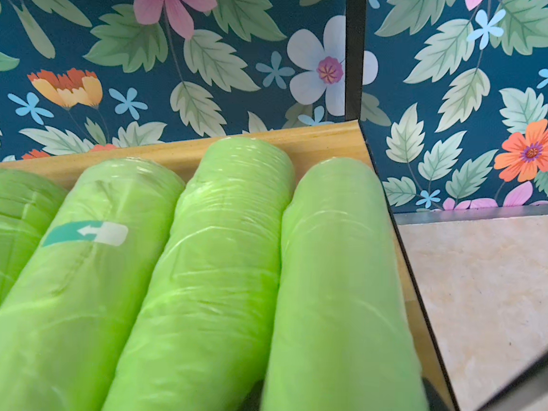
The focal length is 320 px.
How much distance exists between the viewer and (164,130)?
0.37m

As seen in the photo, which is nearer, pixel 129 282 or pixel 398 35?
pixel 129 282

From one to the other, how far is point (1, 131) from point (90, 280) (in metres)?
0.36

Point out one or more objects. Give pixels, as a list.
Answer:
- end green roll (331, 283)

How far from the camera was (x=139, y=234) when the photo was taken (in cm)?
14.1

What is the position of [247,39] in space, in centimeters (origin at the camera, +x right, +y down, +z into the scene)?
(-2.1, -13.9, 29.9)

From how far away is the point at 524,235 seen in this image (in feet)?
1.14

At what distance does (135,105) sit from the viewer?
357mm

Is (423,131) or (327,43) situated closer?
(327,43)

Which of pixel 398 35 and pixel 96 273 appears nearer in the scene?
pixel 96 273

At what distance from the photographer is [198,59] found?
0.32m

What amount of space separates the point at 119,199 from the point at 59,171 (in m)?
0.13

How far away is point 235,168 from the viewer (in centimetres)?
15.2

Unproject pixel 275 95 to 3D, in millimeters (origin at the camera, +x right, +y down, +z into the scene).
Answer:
(5, -105, 331)

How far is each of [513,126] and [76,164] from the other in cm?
41.6

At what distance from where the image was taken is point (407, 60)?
291mm

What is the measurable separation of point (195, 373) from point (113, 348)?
3.6 cm

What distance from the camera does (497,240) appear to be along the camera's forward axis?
350 millimetres
